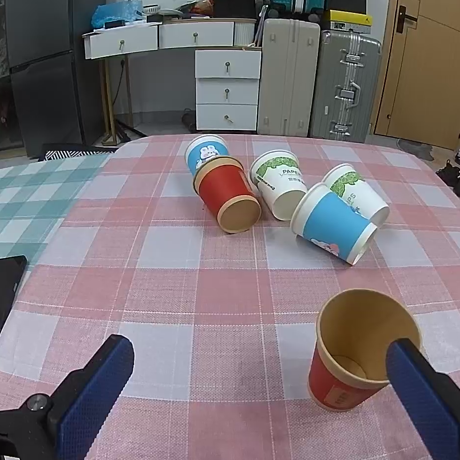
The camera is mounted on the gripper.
physical length of the red cup near (221, 186) (centimetres): 10.5
the red cup near (221, 186) width (centimetres): 5.8
